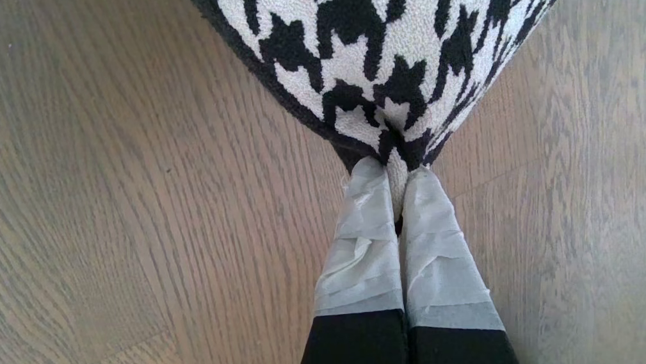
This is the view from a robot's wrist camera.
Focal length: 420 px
From where the picture was taken, the spot at pixel (x=127, y=171) is about 25.2 centimeters away.
Of the spot at pixel (x=15, y=93) and the spot at pixel (x=257, y=307), the shallower in depth is the spot at pixel (x=15, y=93).
In camera coordinates, the spot at pixel (x=634, y=65) has a depth of 47.4 centimeters.
The actual distance between the spot at pixel (x=392, y=161) and the spot at pixel (x=15, y=93) is close to 20.8 centimeters.
Of the spot at pixel (x=392, y=161) and the spot at pixel (x=80, y=242), the one sitting further away is the spot at pixel (x=80, y=242).
The spot at pixel (x=209, y=357) sits 30.5 centimeters from the camera.
The spot at pixel (x=80, y=242) and the spot at pixel (x=209, y=357) are 12.3 centimeters apart.
